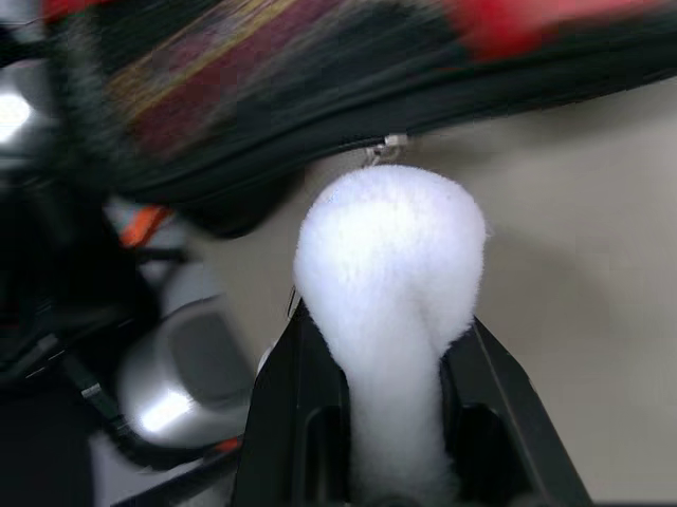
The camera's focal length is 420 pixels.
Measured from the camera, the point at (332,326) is 6.5 centimetres away.
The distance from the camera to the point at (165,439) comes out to 26.4 centimetres.
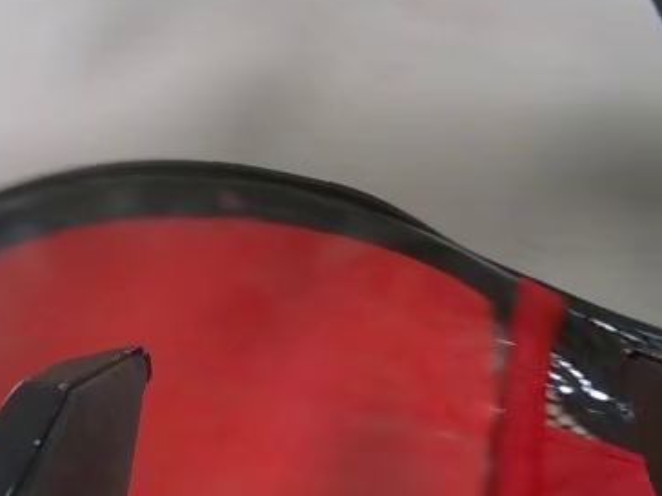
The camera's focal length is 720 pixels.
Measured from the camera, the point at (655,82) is 37.0 centimetres away.
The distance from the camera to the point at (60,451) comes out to 6.8 centimetres.
